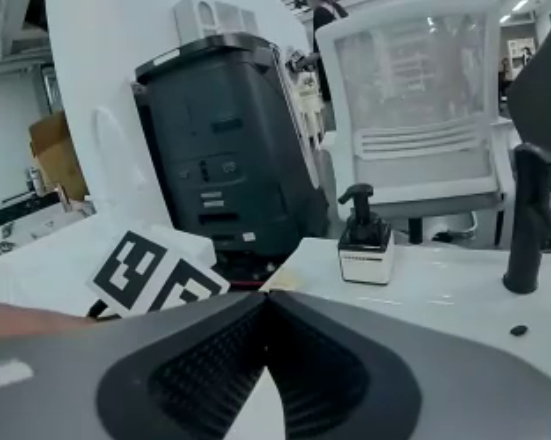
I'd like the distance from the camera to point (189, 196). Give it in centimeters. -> Maybe 107.2 centimeters.
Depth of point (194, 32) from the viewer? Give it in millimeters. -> Looks like 1831 millimeters.
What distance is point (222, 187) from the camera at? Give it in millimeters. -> The camera is 1003 millimeters from point (222, 187).
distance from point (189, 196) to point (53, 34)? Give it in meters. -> Roughly 0.923 meters.
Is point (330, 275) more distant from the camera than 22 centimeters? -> yes
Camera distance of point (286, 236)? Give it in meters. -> Somewhere near 1.045 meters.
